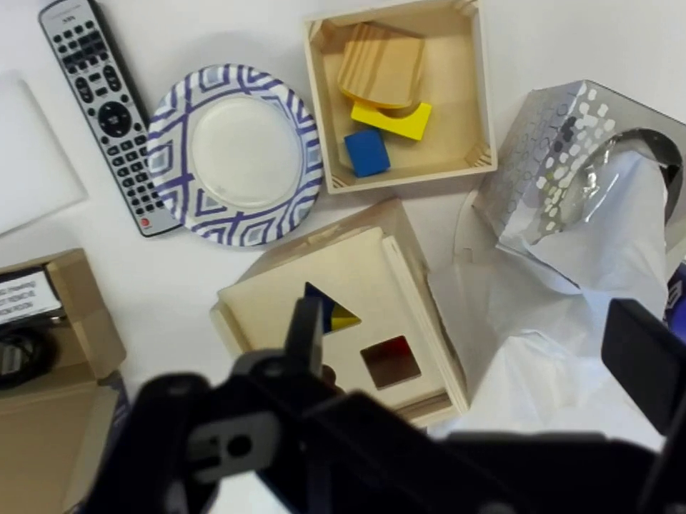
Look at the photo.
width of the round blue-and-white bowl - 14.5 cm
closer to camera (the grey remote vs the silvery box) - The silvery box
nearer to lens (the round blue-and-white bowl / the pale wooden cube) - The pale wooden cube
